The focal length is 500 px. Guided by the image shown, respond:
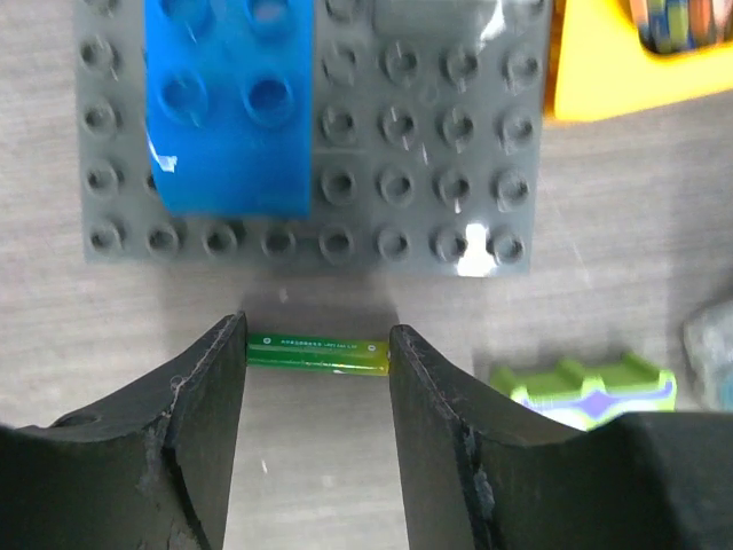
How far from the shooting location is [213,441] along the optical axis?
0.098 metres

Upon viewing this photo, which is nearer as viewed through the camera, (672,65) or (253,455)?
(672,65)

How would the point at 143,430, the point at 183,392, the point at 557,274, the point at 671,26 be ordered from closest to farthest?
1. the point at 143,430
2. the point at 183,392
3. the point at 671,26
4. the point at 557,274

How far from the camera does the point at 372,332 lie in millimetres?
156

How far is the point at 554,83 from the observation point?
0.442ft

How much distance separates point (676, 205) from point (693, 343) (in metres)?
0.043

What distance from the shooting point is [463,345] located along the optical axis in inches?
6.27

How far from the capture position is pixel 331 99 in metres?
0.131

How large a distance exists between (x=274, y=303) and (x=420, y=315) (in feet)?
0.150

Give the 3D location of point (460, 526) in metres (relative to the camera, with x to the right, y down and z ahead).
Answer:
(0.013, 0.036, 0.071)

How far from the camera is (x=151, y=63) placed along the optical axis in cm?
9.3

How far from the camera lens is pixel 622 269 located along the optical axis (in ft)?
0.525

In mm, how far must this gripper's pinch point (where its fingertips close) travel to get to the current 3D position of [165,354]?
49

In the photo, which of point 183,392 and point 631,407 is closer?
point 183,392

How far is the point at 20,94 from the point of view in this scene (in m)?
0.134

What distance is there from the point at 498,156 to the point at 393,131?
3.0 centimetres

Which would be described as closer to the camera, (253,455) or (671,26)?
(671,26)

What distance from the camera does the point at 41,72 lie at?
0.134 meters

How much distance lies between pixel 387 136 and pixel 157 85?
6.1 centimetres

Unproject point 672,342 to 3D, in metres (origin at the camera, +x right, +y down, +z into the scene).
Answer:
(0.098, 0.022, 0.166)

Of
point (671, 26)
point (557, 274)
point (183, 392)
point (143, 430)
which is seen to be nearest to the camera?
point (143, 430)

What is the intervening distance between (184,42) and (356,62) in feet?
0.159

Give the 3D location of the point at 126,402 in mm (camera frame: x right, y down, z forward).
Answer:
(-41, 22, 80)

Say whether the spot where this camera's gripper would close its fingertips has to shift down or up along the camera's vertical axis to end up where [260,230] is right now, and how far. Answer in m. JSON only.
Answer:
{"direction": "up", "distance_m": 0.030}

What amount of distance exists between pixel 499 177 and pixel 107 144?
0.109m

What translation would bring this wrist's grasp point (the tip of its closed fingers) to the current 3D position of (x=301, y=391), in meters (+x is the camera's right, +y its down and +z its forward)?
(-0.006, 0.020, 0.008)

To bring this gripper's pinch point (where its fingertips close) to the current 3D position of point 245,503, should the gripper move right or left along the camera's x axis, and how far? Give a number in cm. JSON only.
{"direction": "left", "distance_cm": 2.6}
